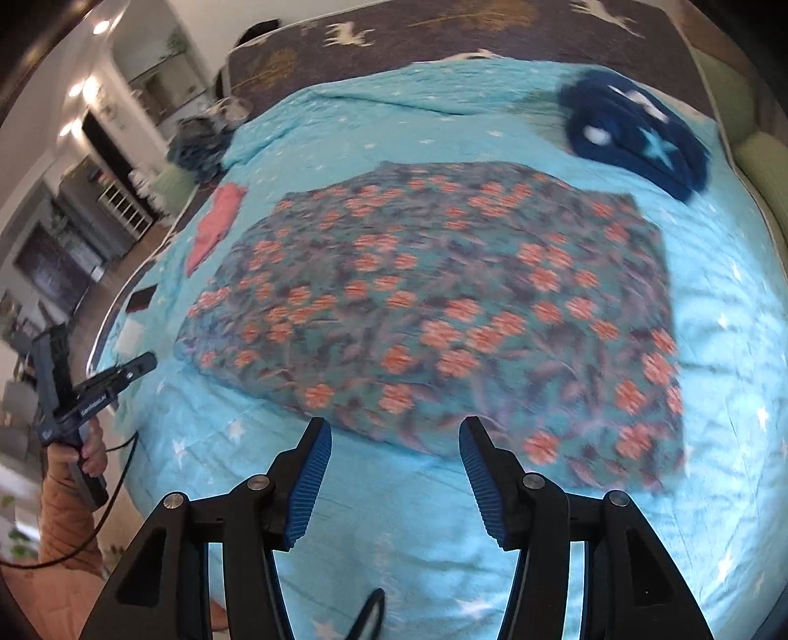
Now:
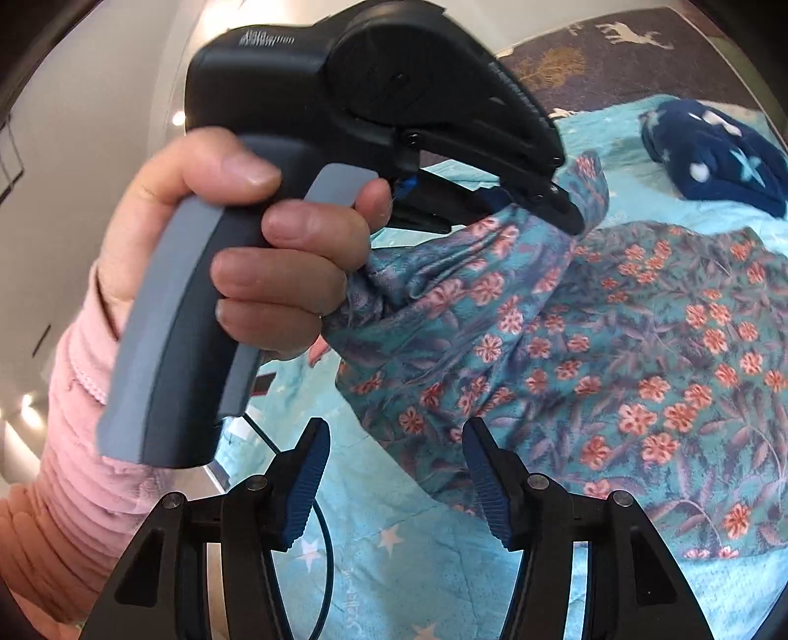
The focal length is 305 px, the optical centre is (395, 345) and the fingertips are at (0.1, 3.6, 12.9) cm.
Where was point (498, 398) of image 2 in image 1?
[321, 303]
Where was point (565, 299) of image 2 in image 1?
[406, 221]
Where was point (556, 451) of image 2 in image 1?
[361, 355]
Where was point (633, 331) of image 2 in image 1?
[459, 256]
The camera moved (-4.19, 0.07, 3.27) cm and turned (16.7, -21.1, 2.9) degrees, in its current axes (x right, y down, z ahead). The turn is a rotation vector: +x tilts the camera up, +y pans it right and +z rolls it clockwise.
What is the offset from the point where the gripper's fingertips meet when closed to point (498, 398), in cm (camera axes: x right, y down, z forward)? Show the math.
Match in image 1: (321, 303)
Lens distortion: too large to triangulate
Depth by eye ≈ 19.5 cm
Right of the camera ≈ 6.9 cm
Down from the camera ≈ 3.5 cm
From the fingertips = (right, down, depth) - fingertips = (6.9, 3.5, 19.5) - (0.1, 3.6, 12.9) = (6.8, -0.1, 6.6) cm
Would closing now pinch that exact spot? no
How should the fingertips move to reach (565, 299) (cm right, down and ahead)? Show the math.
Match in image 1: (406, 221)
Lens distortion: too large to triangulate
Depth by eye ≈ 22.7 cm
Right of the camera ≈ 14.4 cm
Down from the camera ≈ -3.9 cm
From the fingertips = (right, down, depth) - fingertips = (14.4, -3.9, 22.7) - (0.1, 3.6, 12.9) = (14.3, -7.5, 9.8) cm
Would closing now pinch that exact spot? no
